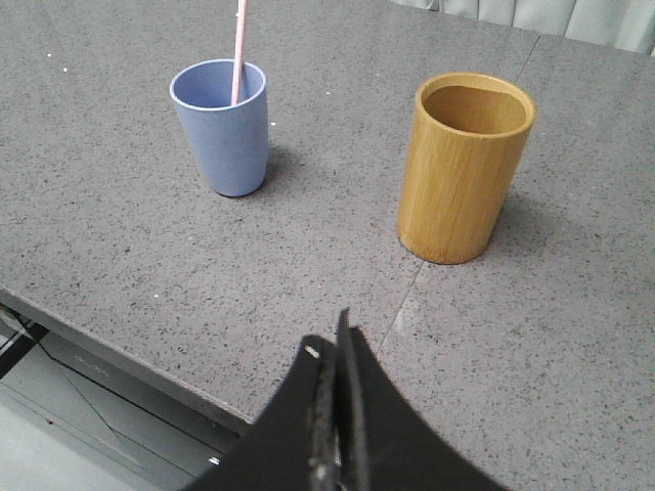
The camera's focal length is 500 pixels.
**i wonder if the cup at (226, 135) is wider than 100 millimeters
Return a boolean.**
false

